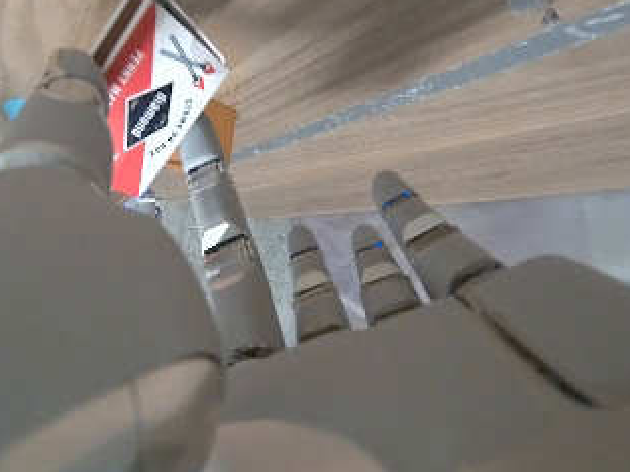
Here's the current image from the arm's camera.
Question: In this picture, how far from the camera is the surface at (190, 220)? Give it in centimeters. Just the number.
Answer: 75.0

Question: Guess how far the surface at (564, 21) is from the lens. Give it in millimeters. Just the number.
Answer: 180

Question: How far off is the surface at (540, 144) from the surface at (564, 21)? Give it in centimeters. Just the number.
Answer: 14.4

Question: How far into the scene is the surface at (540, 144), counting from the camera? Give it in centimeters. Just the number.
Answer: 31.4

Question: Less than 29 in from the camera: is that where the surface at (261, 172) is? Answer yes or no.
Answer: yes

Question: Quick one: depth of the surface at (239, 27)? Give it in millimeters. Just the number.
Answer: 197

